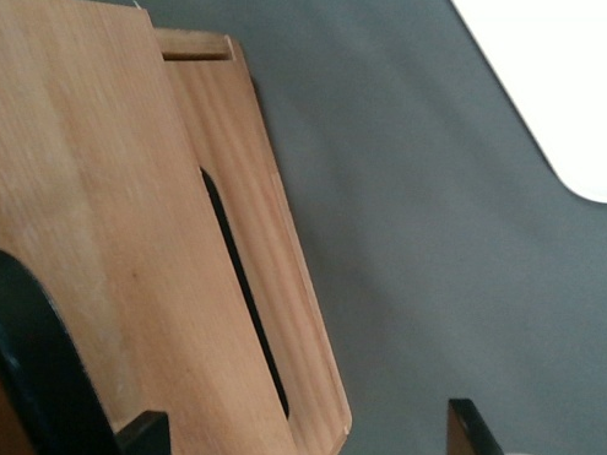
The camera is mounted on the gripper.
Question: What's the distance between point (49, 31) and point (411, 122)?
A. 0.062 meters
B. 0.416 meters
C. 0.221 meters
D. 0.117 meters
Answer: C

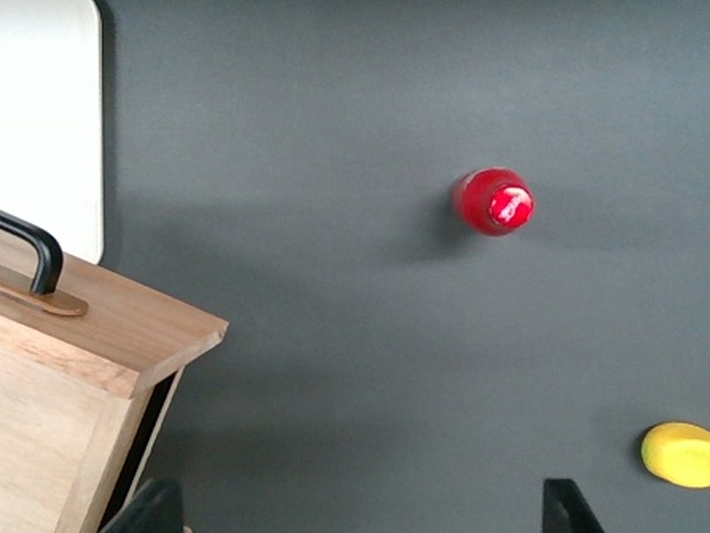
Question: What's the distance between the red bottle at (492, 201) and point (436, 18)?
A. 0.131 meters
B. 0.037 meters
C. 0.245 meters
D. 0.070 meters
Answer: C

